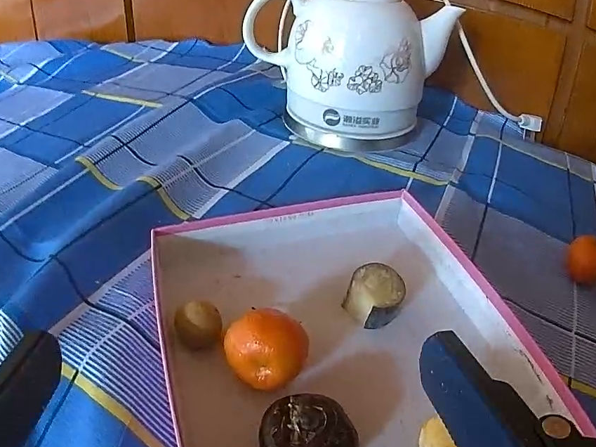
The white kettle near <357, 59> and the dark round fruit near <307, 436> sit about 33cm from each other.
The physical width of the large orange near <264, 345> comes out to 4cm.
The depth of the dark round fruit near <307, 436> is 17cm.
